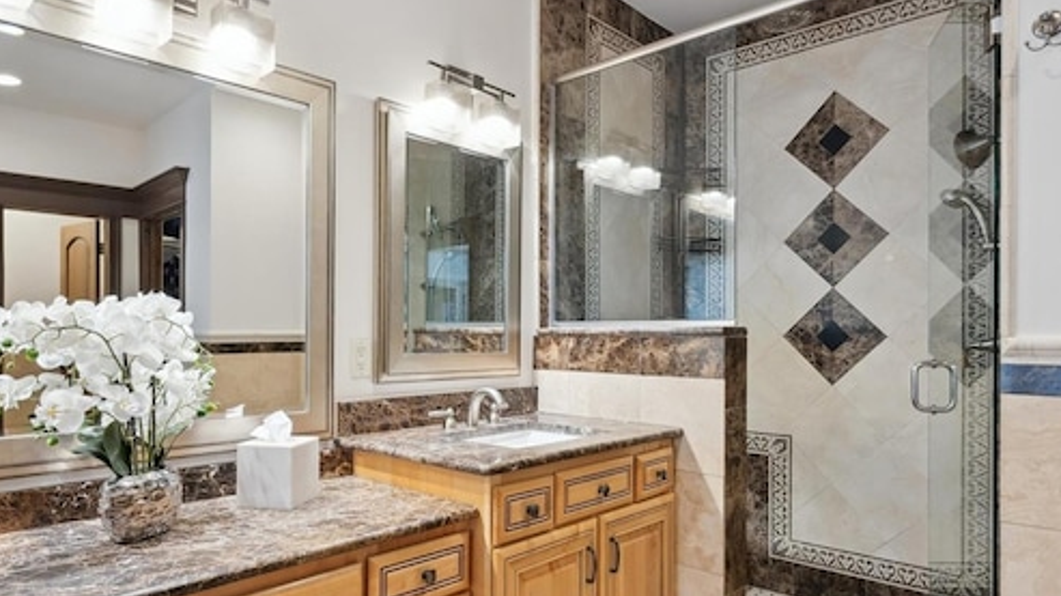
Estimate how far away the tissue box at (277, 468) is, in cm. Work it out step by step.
Edge pixels: (235, 474), (320, 474)
Physical size ~ 20.4 cm
Apparent size = 320 - 235 = 85 px
Focal length ~ 680 px
Distance = focal length * physical size / apparent size = 680 * 20.4 / 85 = 163.2 cm
